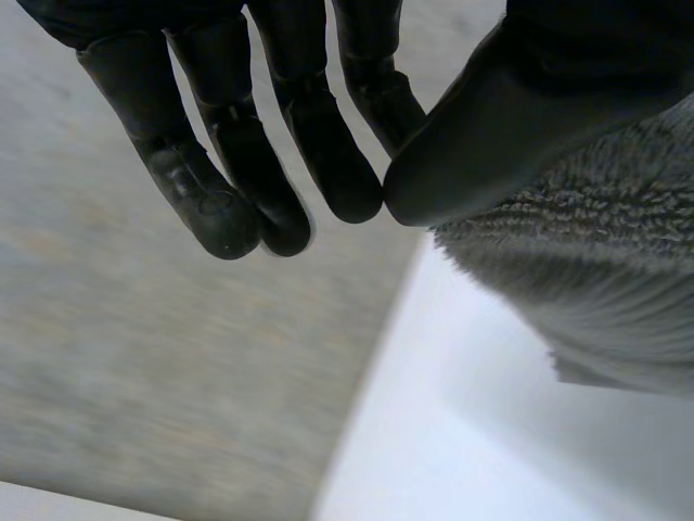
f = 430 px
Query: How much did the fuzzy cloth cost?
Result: Can't tell from the photo.
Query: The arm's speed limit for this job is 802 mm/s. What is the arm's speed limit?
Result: The arm's speed limit is 802 mm/s.
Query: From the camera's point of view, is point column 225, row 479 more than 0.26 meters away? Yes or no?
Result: Yes
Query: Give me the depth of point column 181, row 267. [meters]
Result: 0.529 meters
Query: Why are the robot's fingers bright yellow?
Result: They're black, not yellow.
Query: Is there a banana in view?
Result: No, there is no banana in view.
